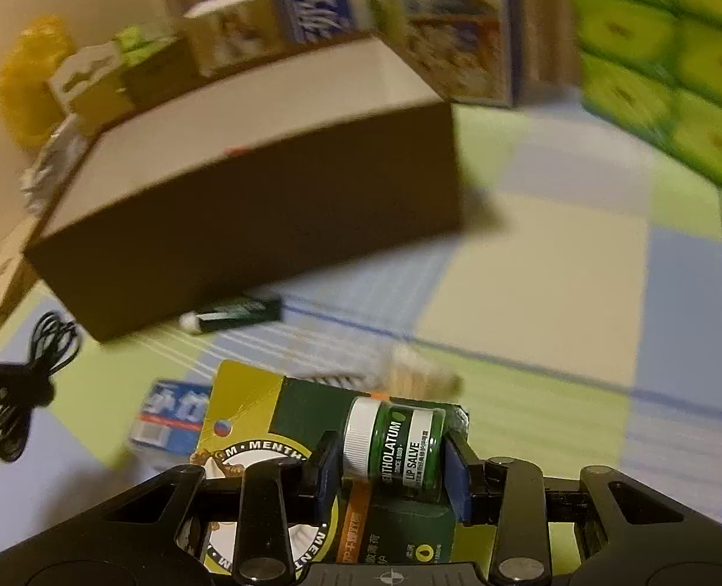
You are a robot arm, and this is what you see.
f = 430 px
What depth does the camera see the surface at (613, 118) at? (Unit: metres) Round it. 0.42
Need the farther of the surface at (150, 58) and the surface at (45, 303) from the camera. surface at (150, 58)
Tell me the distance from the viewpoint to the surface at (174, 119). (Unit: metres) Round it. 0.46
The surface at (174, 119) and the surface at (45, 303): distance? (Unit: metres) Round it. 0.26
